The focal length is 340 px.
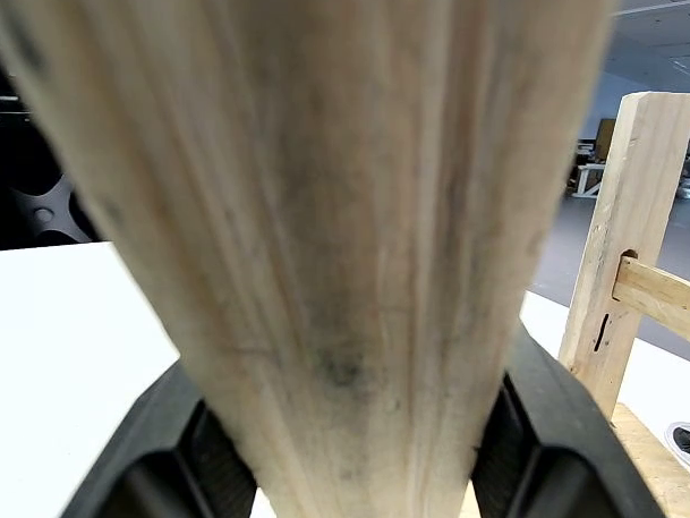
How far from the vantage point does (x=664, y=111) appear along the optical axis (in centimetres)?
15.5

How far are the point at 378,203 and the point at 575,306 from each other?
20.5 centimetres

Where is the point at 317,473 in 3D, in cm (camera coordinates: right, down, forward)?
(-0.5, 4.1, 6.5)

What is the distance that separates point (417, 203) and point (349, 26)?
22 mm

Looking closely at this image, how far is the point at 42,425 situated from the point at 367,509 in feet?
0.923

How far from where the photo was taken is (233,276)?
51mm

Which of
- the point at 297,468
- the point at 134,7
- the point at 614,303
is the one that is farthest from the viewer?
the point at 614,303

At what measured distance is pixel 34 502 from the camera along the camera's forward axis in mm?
187

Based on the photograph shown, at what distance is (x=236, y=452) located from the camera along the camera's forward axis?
0.212ft

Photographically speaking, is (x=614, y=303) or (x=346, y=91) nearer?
(x=346, y=91)

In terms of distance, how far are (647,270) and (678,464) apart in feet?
0.454

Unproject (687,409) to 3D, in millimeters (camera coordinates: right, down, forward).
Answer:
(262, 115, 247)

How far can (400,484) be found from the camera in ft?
0.216

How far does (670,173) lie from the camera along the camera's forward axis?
0.170 m

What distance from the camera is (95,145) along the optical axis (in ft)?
0.154

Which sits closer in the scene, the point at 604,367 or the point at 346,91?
the point at 346,91

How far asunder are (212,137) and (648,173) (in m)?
0.208

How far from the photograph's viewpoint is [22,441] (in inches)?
8.90

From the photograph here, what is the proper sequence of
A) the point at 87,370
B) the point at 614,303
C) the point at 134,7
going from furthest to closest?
1. the point at 87,370
2. the point at 614,303
3. the point at 134,7

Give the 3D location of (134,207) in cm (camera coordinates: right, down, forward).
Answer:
(-2.9, -0.7, 4.8)

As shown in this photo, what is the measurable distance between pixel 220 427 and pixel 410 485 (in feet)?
0.126

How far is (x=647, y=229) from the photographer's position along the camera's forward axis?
0.182 m

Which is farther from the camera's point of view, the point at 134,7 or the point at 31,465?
the point at 31,465
